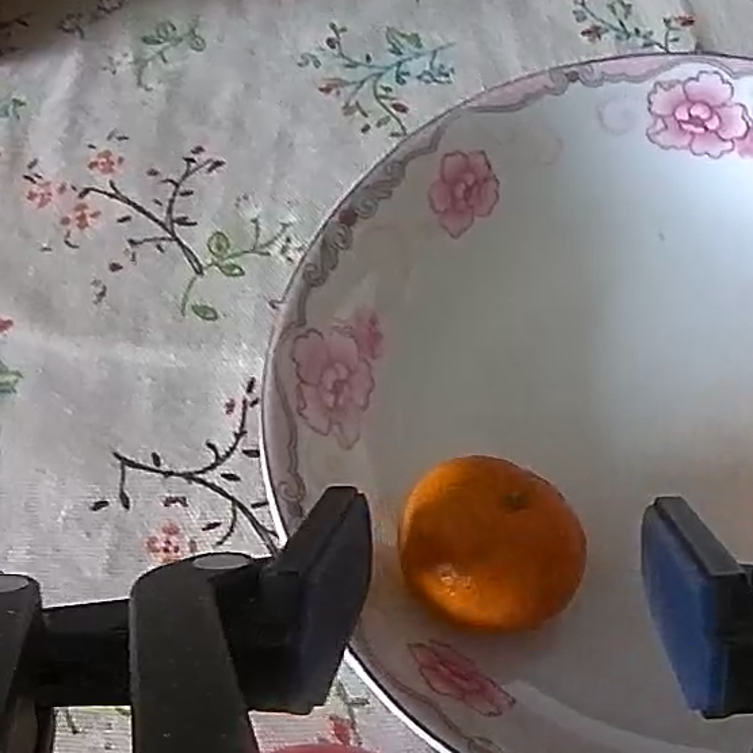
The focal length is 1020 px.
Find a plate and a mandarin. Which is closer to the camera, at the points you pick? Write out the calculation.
Plate: at (608, 279), depth ≈ 23.2 cm
Mandarin: at (496, 547), depth ≈ 16.7 cm
Comparison: 16.7 < 23.2
Closer: mandarin
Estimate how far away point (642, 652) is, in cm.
17.8
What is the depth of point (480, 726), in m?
0.151
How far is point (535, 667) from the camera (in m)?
0.172
